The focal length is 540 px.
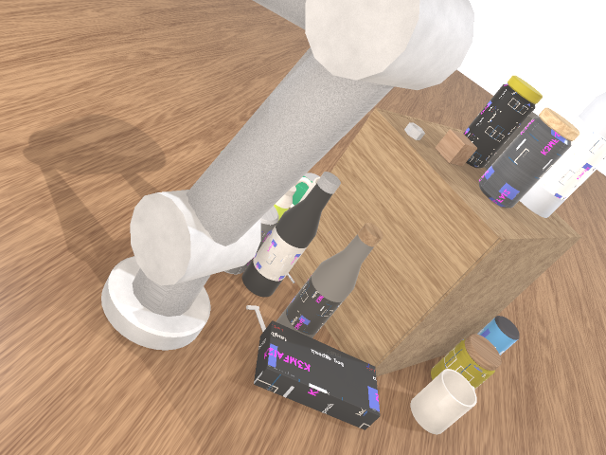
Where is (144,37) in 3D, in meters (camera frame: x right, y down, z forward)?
(-0.407, -0.487, 1.398)

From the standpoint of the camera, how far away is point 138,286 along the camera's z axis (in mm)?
690

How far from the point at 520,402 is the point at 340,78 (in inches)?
33.11

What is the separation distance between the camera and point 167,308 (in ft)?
2.27

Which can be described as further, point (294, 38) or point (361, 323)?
point (294, 38)

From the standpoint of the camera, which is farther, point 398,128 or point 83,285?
point 398,128

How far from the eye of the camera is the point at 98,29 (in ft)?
4.24

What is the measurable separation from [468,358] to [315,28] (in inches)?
25.21

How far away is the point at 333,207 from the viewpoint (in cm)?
90.1

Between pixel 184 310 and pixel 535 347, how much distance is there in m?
0.91

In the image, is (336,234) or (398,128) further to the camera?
(336,234)

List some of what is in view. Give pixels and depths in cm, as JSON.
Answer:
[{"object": "box", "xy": [317, 375], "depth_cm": 75.9}, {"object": "jar", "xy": [527, 158], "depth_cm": 76.1}, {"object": "cube", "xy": [455, 148], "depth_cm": 82.3}, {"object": "bottle", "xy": [329, 284], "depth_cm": 75.9}]

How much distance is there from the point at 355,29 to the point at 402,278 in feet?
1.46

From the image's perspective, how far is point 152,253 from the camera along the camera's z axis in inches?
25.03

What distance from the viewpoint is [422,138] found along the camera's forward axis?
2.808 ft

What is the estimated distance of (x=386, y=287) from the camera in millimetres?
826

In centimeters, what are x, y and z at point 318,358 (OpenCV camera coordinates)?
(2.3, 18.9, 78.6)

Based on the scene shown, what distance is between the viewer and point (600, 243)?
2319 millimetres
